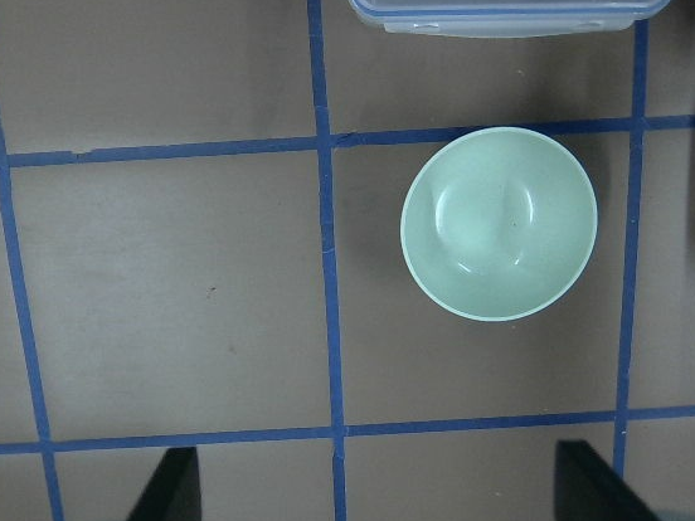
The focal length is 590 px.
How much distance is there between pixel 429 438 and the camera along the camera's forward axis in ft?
1.635

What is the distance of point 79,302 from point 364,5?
0.312 meters

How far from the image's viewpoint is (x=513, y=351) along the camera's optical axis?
485 mm

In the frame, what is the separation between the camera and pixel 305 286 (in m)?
0.466

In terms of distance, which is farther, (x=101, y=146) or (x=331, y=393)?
(x=331, y=393)

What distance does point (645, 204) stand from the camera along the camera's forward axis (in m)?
0.461

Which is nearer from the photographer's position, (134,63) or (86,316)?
(134,63)

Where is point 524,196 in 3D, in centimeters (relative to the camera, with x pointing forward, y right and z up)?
(44.9, 13.4, 4.8)

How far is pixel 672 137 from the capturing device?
0.450 meters

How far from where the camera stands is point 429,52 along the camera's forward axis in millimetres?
430

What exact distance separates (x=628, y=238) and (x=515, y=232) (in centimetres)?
9.2

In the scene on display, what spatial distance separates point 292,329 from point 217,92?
0.632ft

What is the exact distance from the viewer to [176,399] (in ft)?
1.584

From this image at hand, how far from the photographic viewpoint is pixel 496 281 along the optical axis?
451 mm

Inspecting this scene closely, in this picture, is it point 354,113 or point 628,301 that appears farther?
point 628,301

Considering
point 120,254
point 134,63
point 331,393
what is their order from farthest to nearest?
1. point 331,393
2. point 120,254
3. point 134,63

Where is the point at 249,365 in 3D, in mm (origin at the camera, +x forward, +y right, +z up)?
(478, -80, -86)

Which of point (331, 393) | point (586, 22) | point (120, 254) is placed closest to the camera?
point (586, 22)

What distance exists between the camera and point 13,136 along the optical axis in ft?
1.412

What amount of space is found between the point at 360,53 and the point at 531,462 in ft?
1.195

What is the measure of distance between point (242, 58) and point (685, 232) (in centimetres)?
36.8

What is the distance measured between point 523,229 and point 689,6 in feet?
0.658

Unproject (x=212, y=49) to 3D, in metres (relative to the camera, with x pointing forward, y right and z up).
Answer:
(0.423, -0.099, 0.155)
